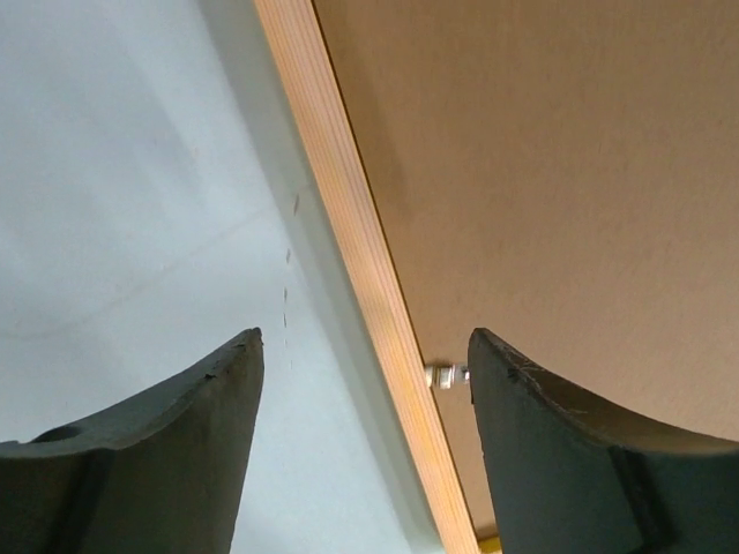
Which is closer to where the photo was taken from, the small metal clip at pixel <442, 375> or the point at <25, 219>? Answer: It's the point at <25, 219>.
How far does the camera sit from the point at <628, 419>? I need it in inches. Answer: Its depth is about 3.2 in.
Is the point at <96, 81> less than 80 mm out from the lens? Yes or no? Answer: no
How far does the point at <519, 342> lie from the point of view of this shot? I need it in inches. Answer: Its depth is about 8.2 in.
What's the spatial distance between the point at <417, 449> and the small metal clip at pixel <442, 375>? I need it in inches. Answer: Straight line: 1.4 in.
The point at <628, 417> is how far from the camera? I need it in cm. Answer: That's 8.3 cm.
